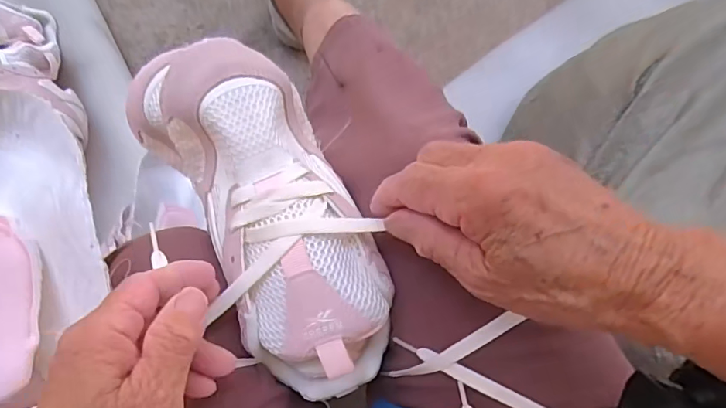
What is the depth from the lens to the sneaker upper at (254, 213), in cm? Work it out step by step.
Opposite edges: (203, 39), (348, 393)
Actual size across the line of sight ≈ 22.9 cm
Apparent size = √((348 − 203)² + (393 − 39)²) = 383 px
Focal length ≈ 500 px
Distance from the camera = focal length × actual size / apparent size = 500 × 22.9 / 383 = 29.9 cm
